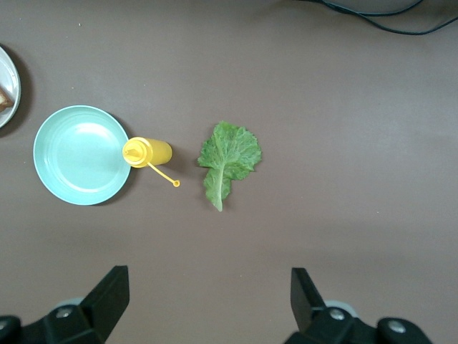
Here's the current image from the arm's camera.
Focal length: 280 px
In which lateral direction, left or right, does the yellow squeeze bottle sit relative to the gripper?
=> left
What about the lettuce leaf, within 20 centimetres of the jaw tips? (Y/N)
=> N
How far is the yellow squeeze bottle displaced vertically from the end effector's aim, in the end effector frame? A rough figure will do. Don't use digits.
=> six centimetres up
Along the approach direction, how far is the yellow squeeze bottle past the fingertips? A rough figure will do. Don't use digits.
=> twenty-seven centimetres
